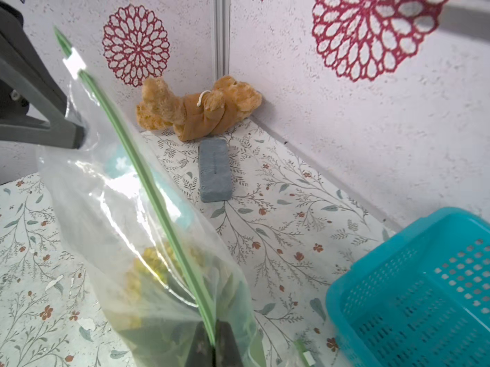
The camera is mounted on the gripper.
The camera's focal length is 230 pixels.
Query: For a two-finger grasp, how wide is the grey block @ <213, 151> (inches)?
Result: 2.6in
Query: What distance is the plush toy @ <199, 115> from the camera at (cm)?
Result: 55.1cm
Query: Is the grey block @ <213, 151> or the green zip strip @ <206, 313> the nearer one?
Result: The green zip strip
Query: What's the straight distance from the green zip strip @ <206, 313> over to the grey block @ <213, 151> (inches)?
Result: 18.7in
